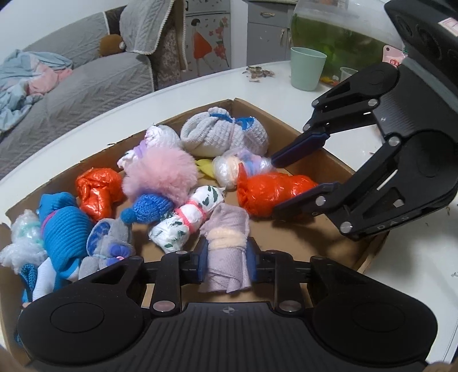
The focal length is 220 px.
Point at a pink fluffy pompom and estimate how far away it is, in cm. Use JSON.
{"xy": [167, 172], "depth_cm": 15.6}
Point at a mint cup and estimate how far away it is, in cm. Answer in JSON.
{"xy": [307, 62], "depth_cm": 33.2}
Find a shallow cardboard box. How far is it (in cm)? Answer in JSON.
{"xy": [314, 237], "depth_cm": 17.4}
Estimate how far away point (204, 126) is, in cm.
19.9
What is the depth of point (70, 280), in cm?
12.2
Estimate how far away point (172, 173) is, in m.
0.158
